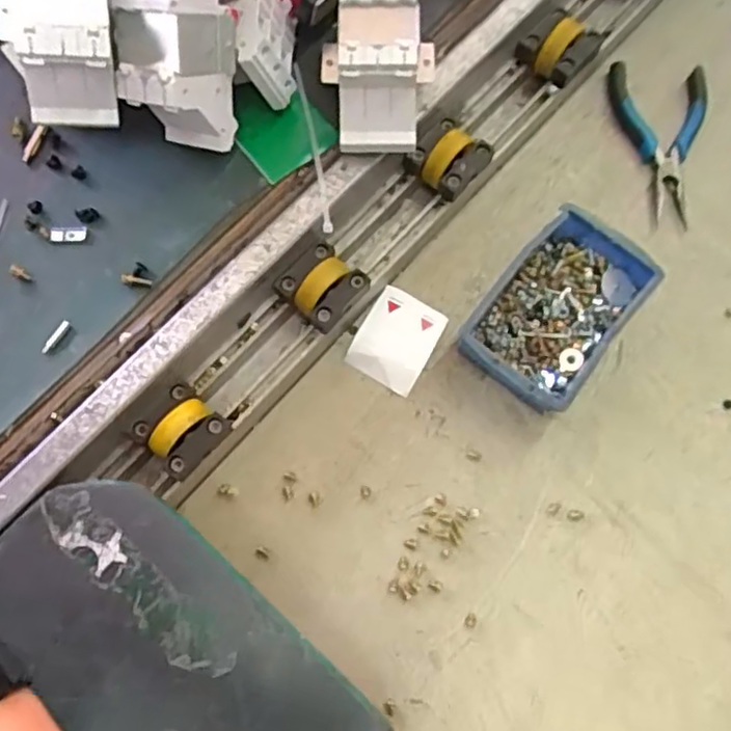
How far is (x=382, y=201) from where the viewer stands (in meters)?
0.555

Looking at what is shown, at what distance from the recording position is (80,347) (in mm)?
467

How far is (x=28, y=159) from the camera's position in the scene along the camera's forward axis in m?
0.510

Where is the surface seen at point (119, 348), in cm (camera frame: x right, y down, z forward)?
(-16.7, -1.2, 46.6)

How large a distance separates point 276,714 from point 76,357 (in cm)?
26.2

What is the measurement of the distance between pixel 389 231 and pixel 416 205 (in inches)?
1.36

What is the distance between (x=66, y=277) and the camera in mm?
482

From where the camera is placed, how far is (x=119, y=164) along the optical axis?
509 mm

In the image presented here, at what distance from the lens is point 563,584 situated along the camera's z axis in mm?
498

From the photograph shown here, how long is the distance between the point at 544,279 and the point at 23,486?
400 mm

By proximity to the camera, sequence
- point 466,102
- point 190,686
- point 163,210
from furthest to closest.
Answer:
1. point 466,102
2. point 163,210
3. point 190,686

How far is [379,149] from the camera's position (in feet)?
1.612

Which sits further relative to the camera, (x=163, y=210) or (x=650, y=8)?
(x=650, y=8)

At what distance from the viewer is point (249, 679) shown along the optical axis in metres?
0.399

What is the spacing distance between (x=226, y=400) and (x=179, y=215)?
141 millimetres

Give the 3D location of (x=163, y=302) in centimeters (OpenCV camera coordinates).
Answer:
(-14.0, -4.4, 47.6)

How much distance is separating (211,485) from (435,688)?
21.6 cm

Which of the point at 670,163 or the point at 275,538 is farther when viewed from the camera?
the point at 670,163

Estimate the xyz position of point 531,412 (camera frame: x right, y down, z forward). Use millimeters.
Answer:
(130, 37, 537)

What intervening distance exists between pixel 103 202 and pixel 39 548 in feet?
0.798

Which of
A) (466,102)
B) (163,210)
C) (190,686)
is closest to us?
(190,686)

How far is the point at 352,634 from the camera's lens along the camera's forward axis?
487 mm

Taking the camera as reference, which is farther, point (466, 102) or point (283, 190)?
point (466, 102)
